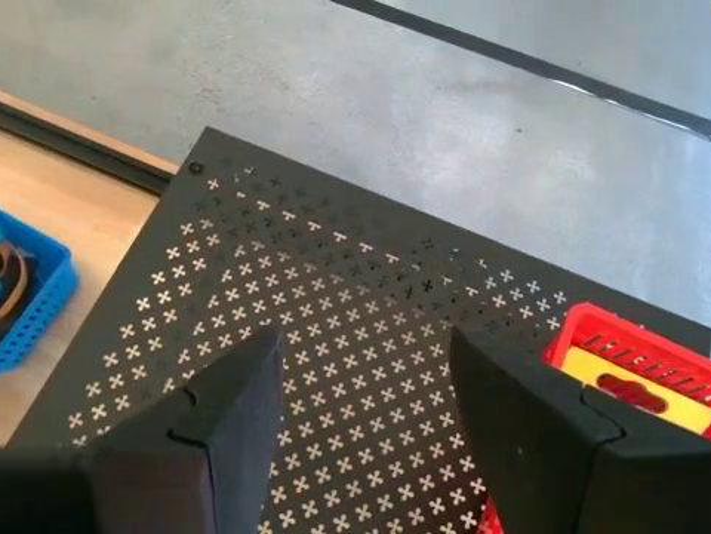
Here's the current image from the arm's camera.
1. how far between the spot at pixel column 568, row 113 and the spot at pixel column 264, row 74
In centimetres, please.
99.9 centimetres
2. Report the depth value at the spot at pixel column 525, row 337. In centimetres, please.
26.7 centimetres
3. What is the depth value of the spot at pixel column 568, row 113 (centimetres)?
160.7 centimetres
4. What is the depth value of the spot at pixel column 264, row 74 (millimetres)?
1517 millimetres
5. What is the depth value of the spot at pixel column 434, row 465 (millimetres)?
238 millimetres
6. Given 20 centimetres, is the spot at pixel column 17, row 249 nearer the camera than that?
no
